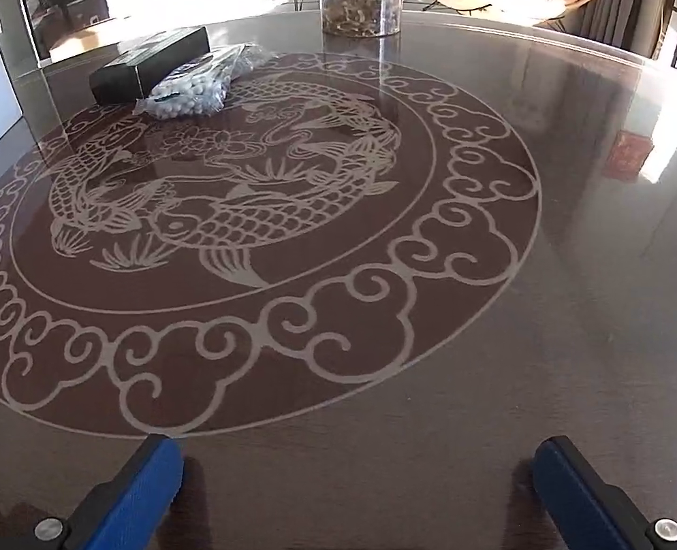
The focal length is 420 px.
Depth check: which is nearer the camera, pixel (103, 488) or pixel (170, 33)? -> Pixel (103, 488).
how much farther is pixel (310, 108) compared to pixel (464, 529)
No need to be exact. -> 16 cm.
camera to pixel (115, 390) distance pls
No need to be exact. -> 13 cm.
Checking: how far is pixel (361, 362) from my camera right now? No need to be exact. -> 13 cm.
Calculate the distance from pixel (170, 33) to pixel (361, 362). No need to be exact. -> 35 cm.
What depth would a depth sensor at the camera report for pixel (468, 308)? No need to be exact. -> 14 cm.
